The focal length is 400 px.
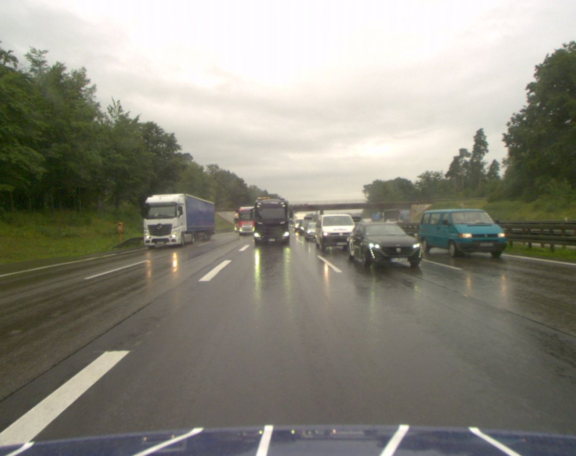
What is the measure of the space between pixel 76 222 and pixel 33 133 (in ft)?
29.0

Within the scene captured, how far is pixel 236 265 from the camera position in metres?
15.5

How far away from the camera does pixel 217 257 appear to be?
757 inches

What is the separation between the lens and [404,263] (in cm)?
1260

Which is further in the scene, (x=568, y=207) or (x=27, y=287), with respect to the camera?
(x=568, y=207)

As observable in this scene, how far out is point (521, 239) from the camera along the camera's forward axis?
56.5ft

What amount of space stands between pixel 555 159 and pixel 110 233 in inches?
2641

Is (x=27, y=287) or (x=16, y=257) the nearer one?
(x=27, y=287)

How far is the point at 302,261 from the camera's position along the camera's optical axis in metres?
16.4

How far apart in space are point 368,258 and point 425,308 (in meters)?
5.59

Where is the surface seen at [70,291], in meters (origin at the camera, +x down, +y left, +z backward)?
(1.69, 5.89, -10.47)

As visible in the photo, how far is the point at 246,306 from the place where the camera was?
8.00 m

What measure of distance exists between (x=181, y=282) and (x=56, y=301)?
3297 mm

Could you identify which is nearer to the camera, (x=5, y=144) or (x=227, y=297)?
(x=227, y=297)

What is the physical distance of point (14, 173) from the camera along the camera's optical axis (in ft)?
87.1

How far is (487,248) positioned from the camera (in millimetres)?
15314

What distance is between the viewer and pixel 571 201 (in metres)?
53.4

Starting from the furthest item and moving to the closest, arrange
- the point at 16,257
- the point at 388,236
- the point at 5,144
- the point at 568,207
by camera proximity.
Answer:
the point at 568,207 → the point at 5,144 → the point at 16,257 → the point at 388,236

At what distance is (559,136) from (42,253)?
70.5 meters

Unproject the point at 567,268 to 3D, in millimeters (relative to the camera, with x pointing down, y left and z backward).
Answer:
(1213, -8273, -12355)

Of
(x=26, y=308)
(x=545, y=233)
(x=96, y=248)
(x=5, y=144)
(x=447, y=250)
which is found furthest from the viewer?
(x=96, y=248)

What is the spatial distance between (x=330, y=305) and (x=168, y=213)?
24.0 m

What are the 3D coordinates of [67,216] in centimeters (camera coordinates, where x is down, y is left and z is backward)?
(-101, 2002, -3522)
